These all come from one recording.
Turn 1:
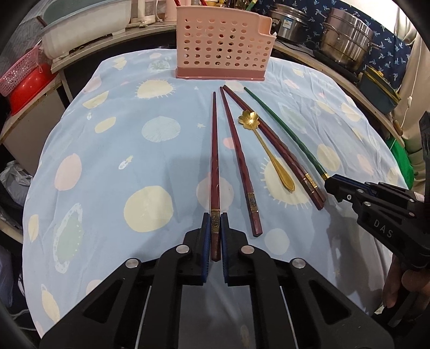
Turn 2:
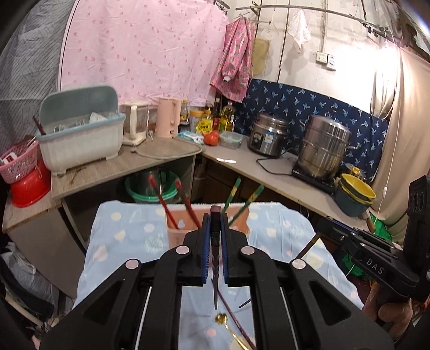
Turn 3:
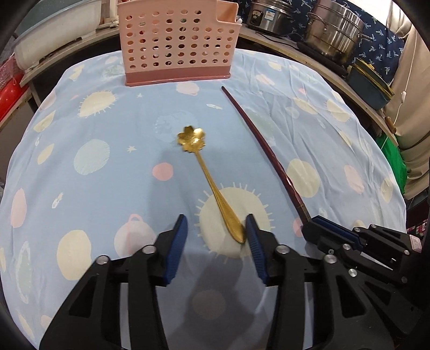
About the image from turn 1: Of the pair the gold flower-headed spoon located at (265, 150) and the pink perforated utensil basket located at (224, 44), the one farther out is the pink perforated utensil basket.
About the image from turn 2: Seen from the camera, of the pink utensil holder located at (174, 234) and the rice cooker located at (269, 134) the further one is the rice cooker.
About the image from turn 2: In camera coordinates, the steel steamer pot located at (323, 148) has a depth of 0.707 m.
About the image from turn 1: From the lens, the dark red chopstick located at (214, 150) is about 0.175 m away.
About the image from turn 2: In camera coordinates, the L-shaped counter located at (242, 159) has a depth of 0.944 m.
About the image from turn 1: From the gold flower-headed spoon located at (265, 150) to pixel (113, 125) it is 0.195 m.
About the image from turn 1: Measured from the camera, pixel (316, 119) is 0.246 m away.
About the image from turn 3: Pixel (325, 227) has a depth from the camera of 0.122 m.
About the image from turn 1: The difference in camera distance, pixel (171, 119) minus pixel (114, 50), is -0.240 m.
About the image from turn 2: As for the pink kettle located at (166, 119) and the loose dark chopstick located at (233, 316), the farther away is the pink kettle.
